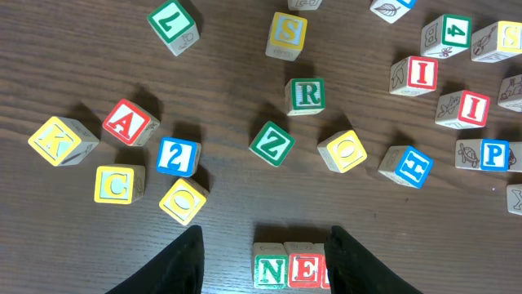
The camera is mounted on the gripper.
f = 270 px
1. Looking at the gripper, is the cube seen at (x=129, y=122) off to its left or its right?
Left, I think.
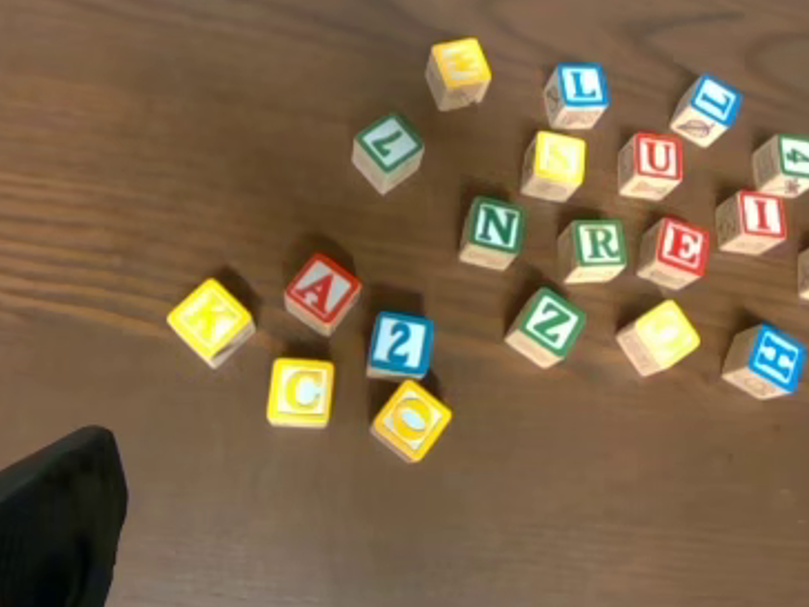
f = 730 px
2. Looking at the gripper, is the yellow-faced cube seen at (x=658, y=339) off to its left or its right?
Right, I think.
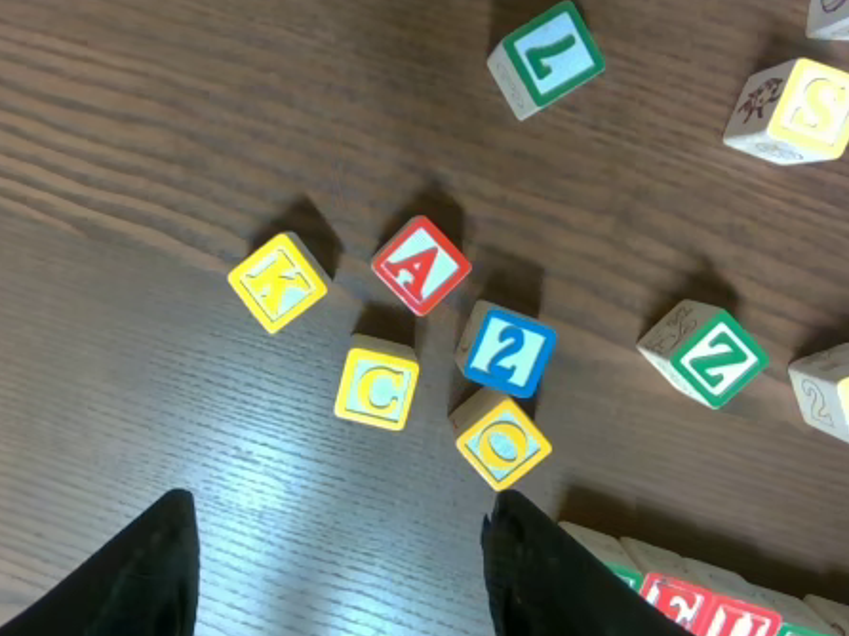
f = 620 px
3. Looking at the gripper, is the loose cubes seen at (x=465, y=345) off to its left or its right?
Right, I think.
